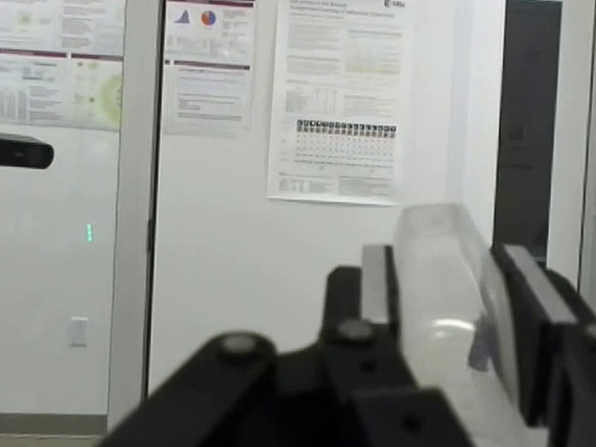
Prompt: From this vantage point, how far off is the spot at <66, 396>? Report lengths in metres.
Response: I'd say 2.97 m.

Prompt: How far does the spot at <216, 258> lie from the point of view of this shot? Report lengths in metres.
Response: Somewhere near 2.97 m.

Prompt: Find the distance between the spot at <184, 46> and the camera. Report lengths in metres.
Response: Close to 2.83 m.

Prompt: Camera distance of the spot at <106, 7>? Report lengths in metres.
Response: Approximately 2.92 m.

Prompt: Estimate how far from the lens the spot at <387, 97> is. Report lengths in metres.
Response: About 2.96 m from the camera.

